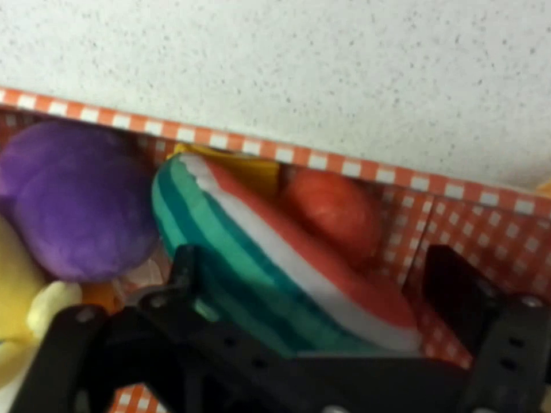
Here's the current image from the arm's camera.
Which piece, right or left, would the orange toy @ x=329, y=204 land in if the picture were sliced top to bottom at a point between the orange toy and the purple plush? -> right
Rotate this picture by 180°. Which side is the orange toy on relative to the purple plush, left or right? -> left
